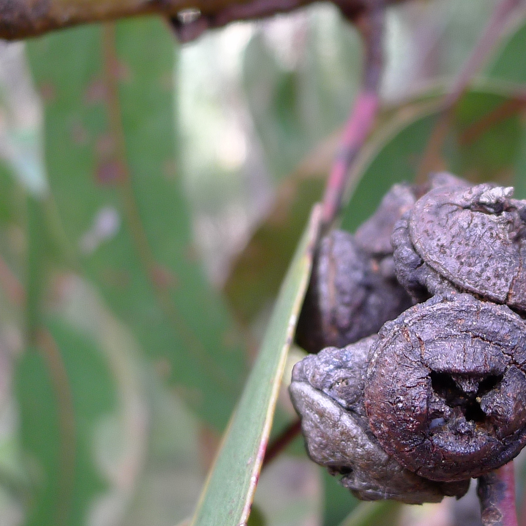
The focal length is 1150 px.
what is distance of the cluster of gumnut near (429, 339) to the camera
about 7.5 cm
Is the point at (62, 14) or is the grey woody capsule near (457, 386) the farther one from the camera?
the point at (62, 14)
Range to the point at (472, 205)?
about 8.0 cm
Distance of the point at (476, 415) from the lens?
about 7.8 cm
